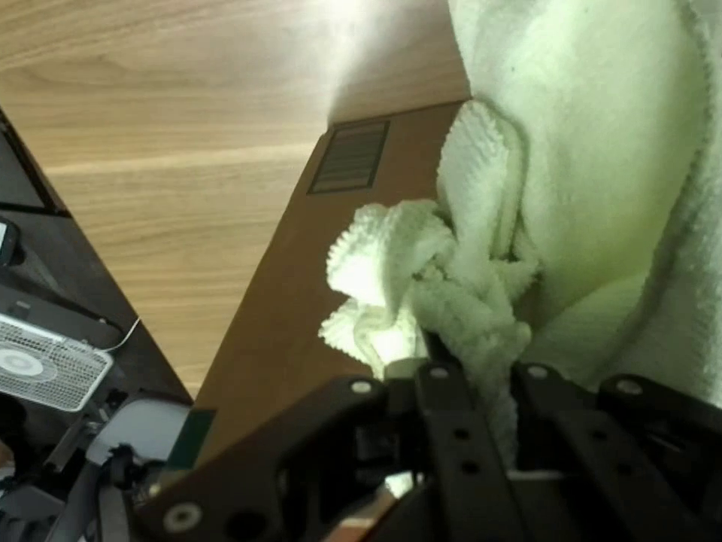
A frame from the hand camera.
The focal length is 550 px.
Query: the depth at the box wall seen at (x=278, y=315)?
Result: From where the picture was taken, the box wall seen at (x=278, y=315) is about 8.8 in away.
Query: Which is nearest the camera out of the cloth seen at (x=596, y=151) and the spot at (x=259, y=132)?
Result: Weighing the cloth seen at (x=596, y=151) against the spot at (x=259, y=132) for camera distance, the nearer is the cloth seen at (x=596, y=151).
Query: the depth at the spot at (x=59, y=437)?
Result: From where the picture was taken, the spot at (x=59, y=437) is about 96.9 in away.
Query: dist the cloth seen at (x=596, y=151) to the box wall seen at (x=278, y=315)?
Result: distance from the cloth seen at (x=596, y=151) to the box wall seen at (x=278, y=315) is roughly 5.2 in
